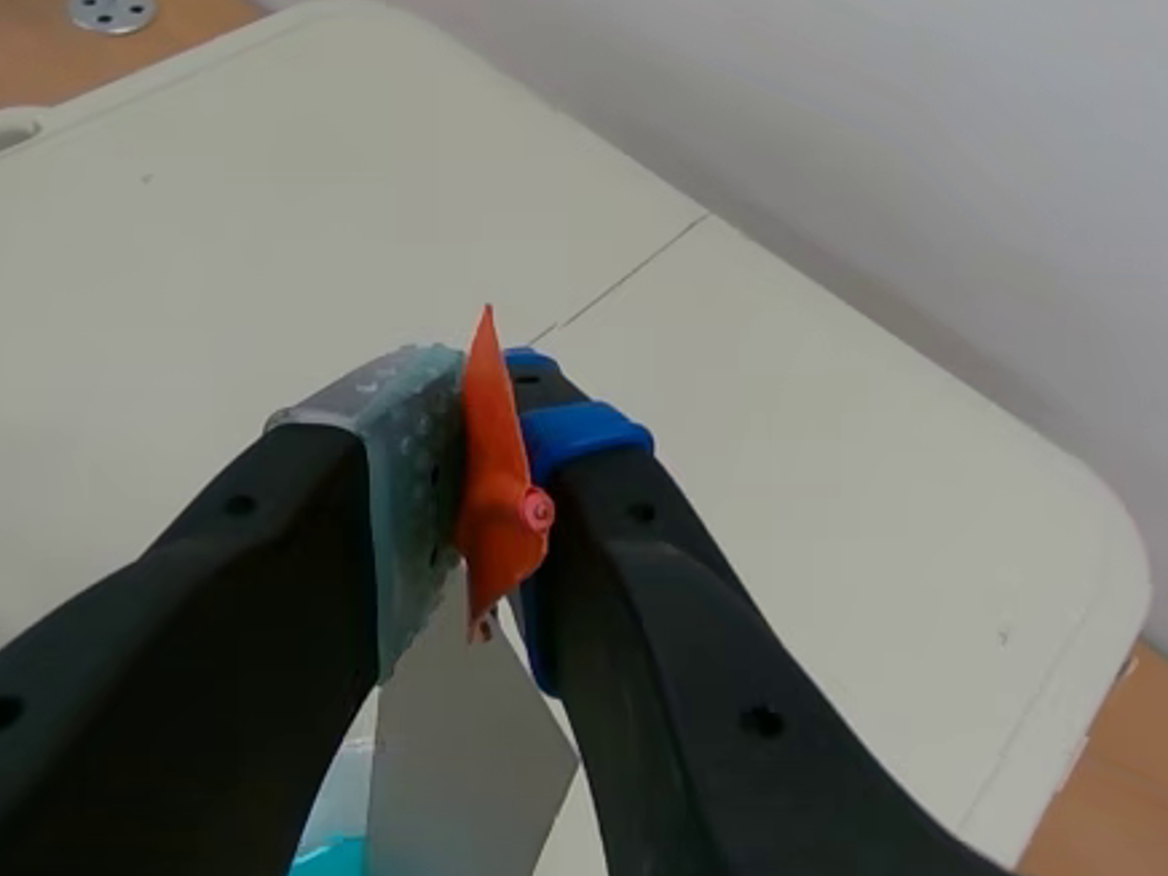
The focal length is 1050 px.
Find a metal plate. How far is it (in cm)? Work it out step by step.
Location: (103, 9)
Edges: (68, 7), (156, 12)
Size in pixels = sqrt((156 - 68)**2 + (12 - 7)**2) = 88 px
Real size ~ 7.5 cm
Distance = focal length * real size / size in pixels = 1050 * 7.5 / 88 = 89.5 cm
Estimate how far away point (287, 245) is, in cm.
49.6
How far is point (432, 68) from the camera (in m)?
0.59
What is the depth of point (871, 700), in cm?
39.7
